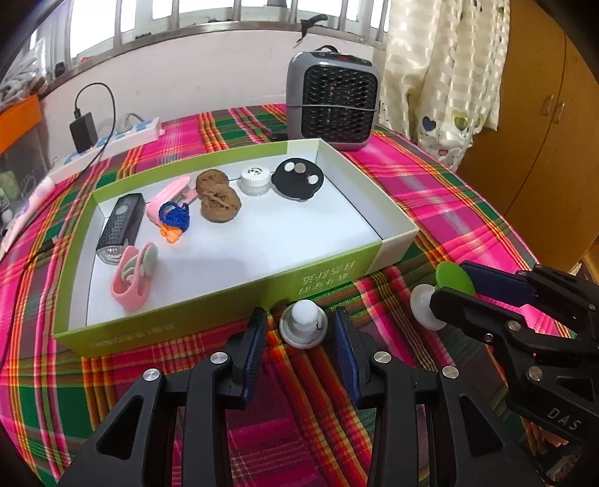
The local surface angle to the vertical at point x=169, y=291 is 89 degrees.
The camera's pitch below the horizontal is 47 degrees.
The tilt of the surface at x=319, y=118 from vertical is 6 degrees.
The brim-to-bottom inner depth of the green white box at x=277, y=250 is 34 mm.
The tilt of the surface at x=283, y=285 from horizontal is 89 degrees.
